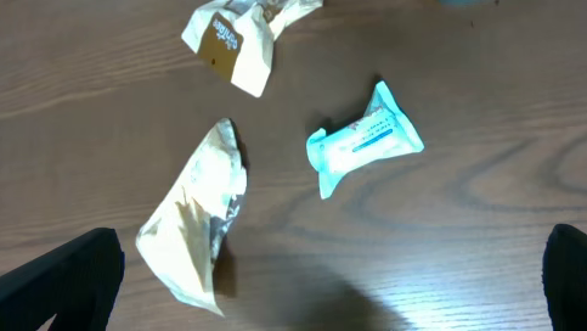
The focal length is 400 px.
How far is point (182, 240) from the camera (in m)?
0.420
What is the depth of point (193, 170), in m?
0.452
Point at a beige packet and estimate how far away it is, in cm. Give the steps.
Pixel: (185, 229)
Edges: (176, 296), (205, 136)
Apparent span = sqrt((205 - 176)^2 + (296 - 136)^2) = 163 px
Actual span: about 17.9 cm
Depth = focal length * actual span / apparent span = 400 * 17.9 / 163 = 43.9 cm
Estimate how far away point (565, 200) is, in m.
0.402
